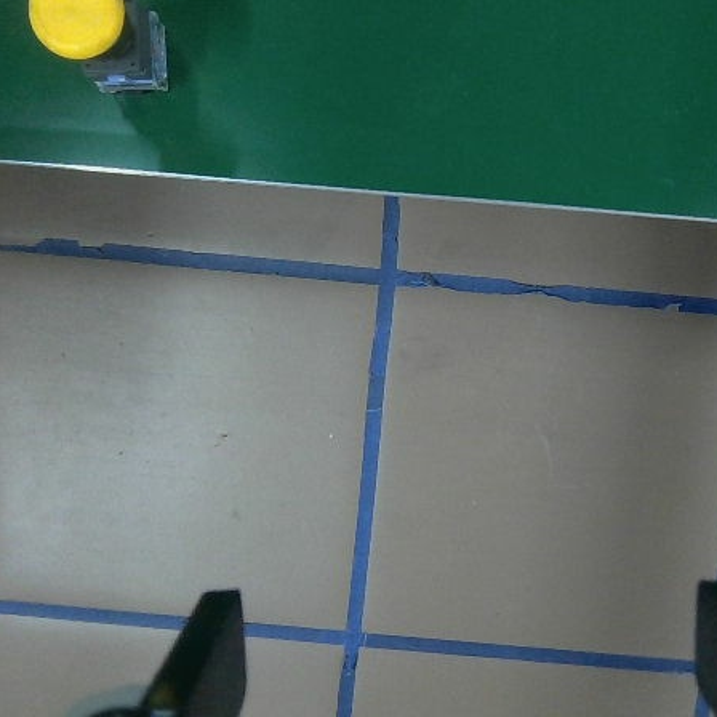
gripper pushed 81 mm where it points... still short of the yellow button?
Yes

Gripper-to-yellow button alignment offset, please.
152 mm left, 176 mm up

